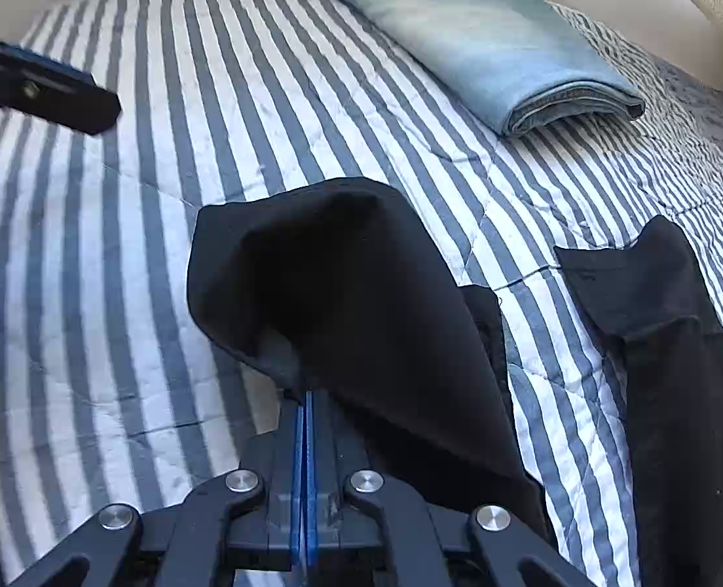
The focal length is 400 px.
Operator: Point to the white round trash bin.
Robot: Can't see any white round trash bin.
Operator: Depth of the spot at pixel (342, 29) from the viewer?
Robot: 28.5 centimeters.
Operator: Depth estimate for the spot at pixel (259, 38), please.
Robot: 25.9 centimeters.
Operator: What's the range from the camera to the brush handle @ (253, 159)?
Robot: Not in the image.
